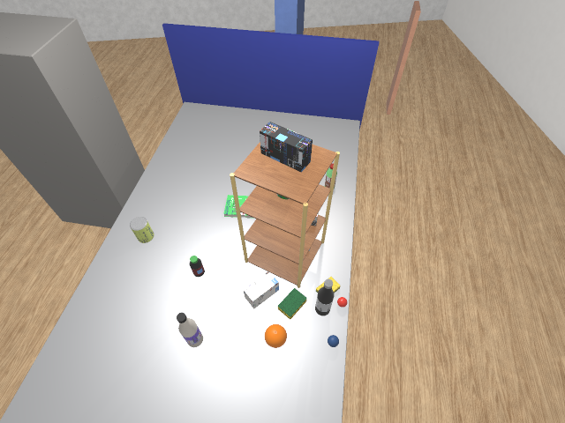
Operator: The bottle at (325, 299) is how far from the camera, in meters?
Robot: Approx. 1.25 m
Operator: In terms of depth, which comes first from the camera: the spot at (259, 263) or the spot at (373, 241)?
Robot: The spot at (259, 263)
Operator: From this vantage point, how far off is the box at (261, 289), in meters?
Robot: Approx. 1.35 m
Operator: Which of the spot at (268, 375) or the spot at (136, 255) is the shorter distance from the camera?
Robot: The spot at (268, 375)
Operator: Which one is closer up, the spot at (322, 190) or the spot at (262, 184)?
Robot: The spot at (262, 184)
Operator: Distance of the spot at (130, 233) from camera < 2 m? Write 1 for yes and 0 for no.
Robot: 1
Operator: What distance separates the box at (261, 289) from the bottle at (325, 299), in meters?
Robot: Approx. 0.26 m
